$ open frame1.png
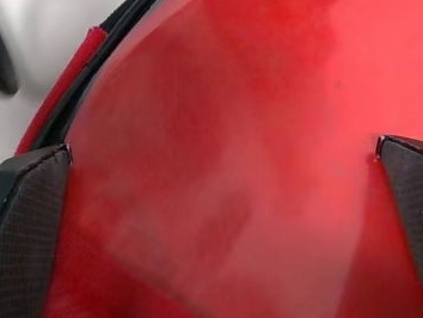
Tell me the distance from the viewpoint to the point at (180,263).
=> Approx. 9.3 cm
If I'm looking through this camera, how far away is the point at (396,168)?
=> Approx. 9.9 cm
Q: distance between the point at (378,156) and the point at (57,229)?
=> Approx. 7.0 cm
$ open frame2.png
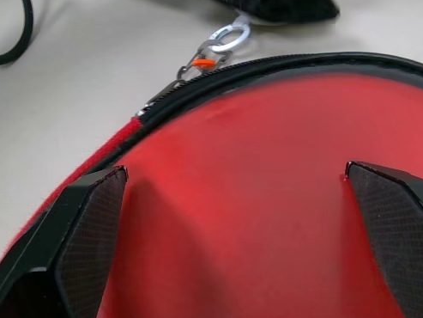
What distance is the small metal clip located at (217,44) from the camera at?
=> Approx. 15.1 cm
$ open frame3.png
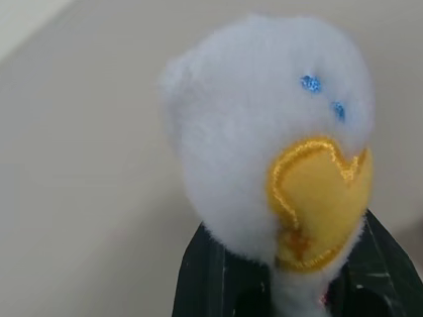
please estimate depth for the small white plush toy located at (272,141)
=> Approx. 6.0 cm
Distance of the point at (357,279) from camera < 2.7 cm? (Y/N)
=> N
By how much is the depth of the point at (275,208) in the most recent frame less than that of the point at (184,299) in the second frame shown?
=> 2.9 cm
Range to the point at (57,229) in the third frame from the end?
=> Approx. 9.2 cm
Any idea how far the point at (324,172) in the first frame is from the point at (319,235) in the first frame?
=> Approx. 1.4 cm
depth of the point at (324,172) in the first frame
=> Approx. 10.4 cm
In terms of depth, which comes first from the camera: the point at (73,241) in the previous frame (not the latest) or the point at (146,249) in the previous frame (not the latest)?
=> The point at (73,241) in the previous frame (not the latest)
